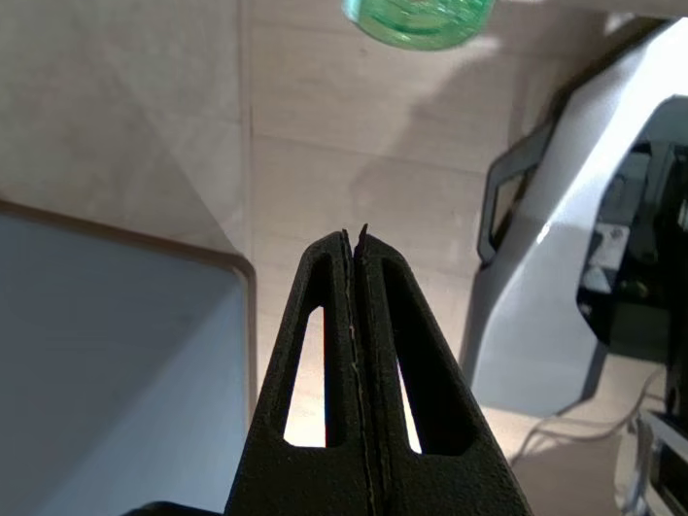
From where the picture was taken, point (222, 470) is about 1.42 m away.
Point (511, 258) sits 0.87 m from the camera.
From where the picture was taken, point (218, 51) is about 1.14 m away.
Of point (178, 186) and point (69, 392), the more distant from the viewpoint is point (178, 186).
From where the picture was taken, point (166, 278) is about 1.31 m away.
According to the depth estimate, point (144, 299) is 1.24 m from the camera.
